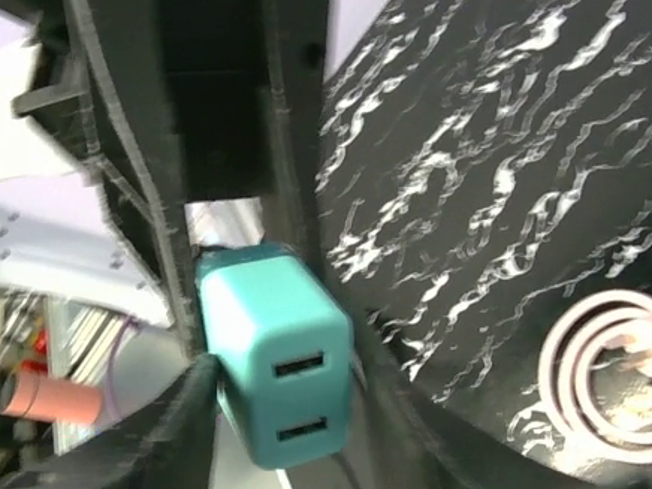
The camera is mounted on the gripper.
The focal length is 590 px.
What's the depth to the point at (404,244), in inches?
Approx. 22.1 inches
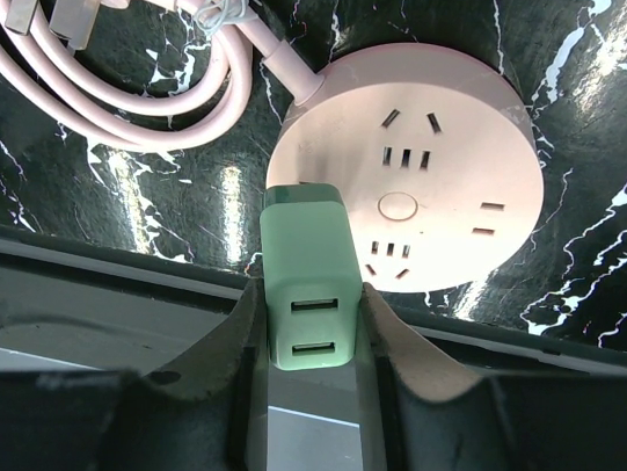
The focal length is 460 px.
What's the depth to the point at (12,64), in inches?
Approx. 7.1 inches
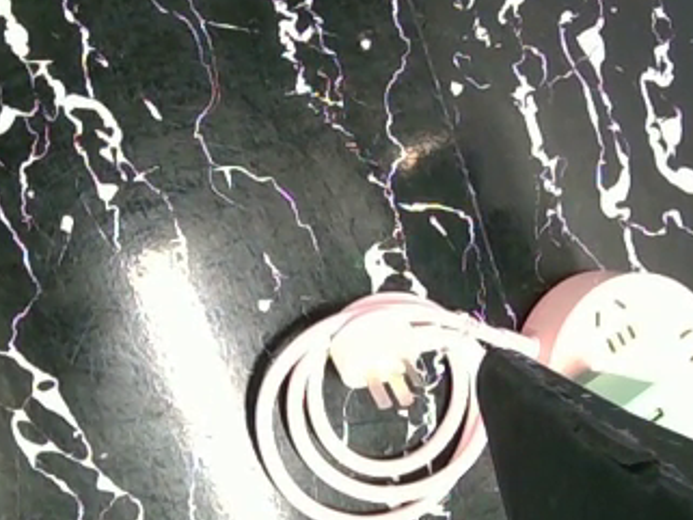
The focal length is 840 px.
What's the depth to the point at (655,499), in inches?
Approx. 3.7 inches
